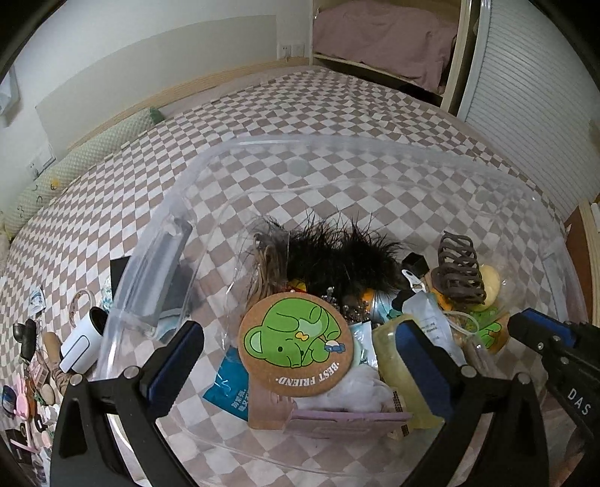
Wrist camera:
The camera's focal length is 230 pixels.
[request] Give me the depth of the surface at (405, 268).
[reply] roughly 27.8 cm
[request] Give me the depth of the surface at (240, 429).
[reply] roughly 21.7 cm
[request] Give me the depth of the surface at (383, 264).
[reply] roughly 26.3 cm
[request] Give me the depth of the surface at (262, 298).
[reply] roughly 20.7 cm
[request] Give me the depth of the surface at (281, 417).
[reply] roughly 16.3 cm
